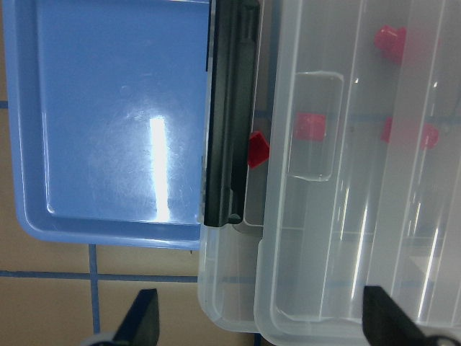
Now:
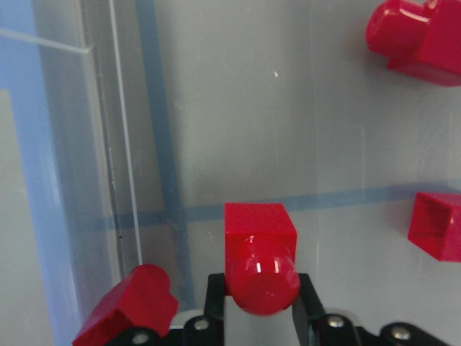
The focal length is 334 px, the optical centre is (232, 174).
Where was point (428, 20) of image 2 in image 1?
[397, 36]
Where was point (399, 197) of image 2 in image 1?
[379, 120]
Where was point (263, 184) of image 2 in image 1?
[315, 104]
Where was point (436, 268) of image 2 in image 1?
[392, 159]
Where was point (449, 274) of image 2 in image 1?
[399, 164]
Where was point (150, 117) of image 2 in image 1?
[269, 65]
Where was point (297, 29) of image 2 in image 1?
[342, 33]
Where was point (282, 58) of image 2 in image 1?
[333, 45]
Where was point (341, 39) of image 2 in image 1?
[361, 40]
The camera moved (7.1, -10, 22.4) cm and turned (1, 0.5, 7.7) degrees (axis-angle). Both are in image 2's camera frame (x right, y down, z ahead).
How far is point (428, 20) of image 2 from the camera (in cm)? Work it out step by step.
In image 1: (397, 36)
Lens distortion: small
Corrected for the turn = (397, 36) rotated by (-1, -0.5, -7.7) degrees = (373, 23)
Parallax in x = 373 - 428 = -55 px
Pixels from centre = 373 - 232 = 141 px
Depth = (focal length * move right - pixels from centre * move ahead) / parallax = (334 * 7.1 - 141 * 22.4) / (-55) = (2371.4 - 3158.4) / (-55) = -787 / (-55) = 14.3 cm
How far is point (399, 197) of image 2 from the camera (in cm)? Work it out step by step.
In image 1: (379, 120)
Lens distortion: small
Corrected for the turn = (379, 120) rotated by (-1, -0.5, -7.7) degrees = (367, 107)
Parallax in y = 107 - 197 = -90 px
Pixels from centre = 107 - 174 = -67 px
Depth = (focal length * move down - pixels from centre * move ahead) / parallax = (334 * (-10) - (-67) * 22.4) / (-90) = (-3340 - (-1500.8)) / (-90) = -1839.2 / (-90) = 20.4 cm
